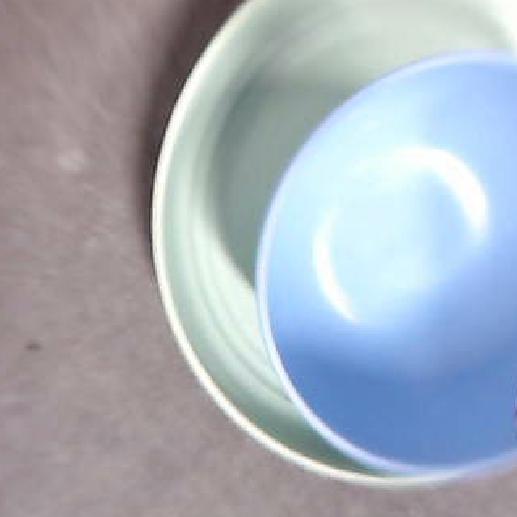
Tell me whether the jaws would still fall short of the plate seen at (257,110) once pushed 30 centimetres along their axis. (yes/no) no
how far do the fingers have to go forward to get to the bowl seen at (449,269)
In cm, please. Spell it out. fifteen centimetres
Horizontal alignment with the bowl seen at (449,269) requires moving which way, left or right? right
